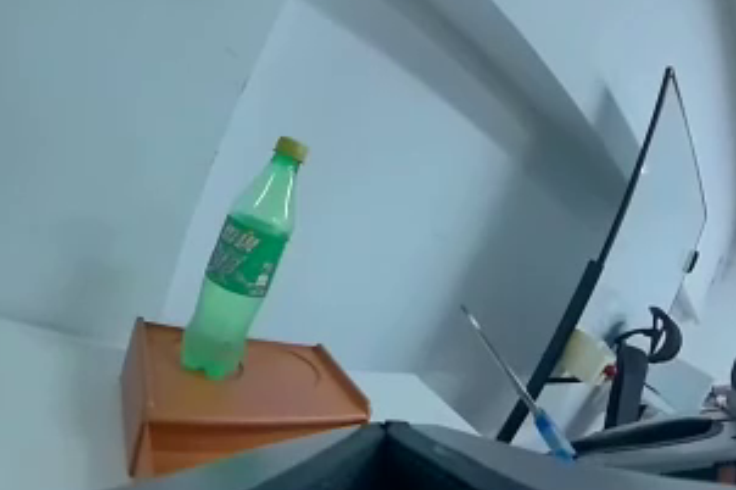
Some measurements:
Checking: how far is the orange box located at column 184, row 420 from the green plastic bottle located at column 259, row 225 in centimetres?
Straight line: 17.4 centimeters.
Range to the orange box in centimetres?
Its depth is about 26.3 centimeters.
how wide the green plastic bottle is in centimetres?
Close to 5.8 centimeters.
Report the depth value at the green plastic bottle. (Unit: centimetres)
The green plastic bottle sits about 30.7 centimeters away.
